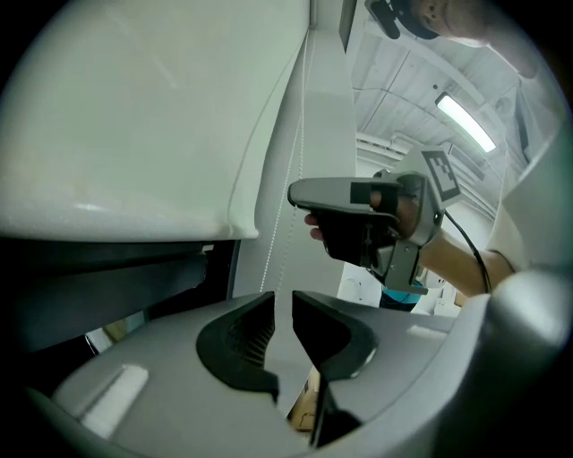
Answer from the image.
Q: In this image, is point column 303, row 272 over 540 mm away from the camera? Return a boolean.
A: false
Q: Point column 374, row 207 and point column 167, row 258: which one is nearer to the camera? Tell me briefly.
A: It's point column 374, row 207.
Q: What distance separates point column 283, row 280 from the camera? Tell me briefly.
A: It's roughly 277 mm from the lens.
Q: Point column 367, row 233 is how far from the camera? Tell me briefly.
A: I'd say 147 mm.
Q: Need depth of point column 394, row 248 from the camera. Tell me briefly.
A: Estimated at 108 mm.
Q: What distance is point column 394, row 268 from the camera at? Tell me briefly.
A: It's 107 mm away.
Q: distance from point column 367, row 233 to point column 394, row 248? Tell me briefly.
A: Approximately 42 mm.
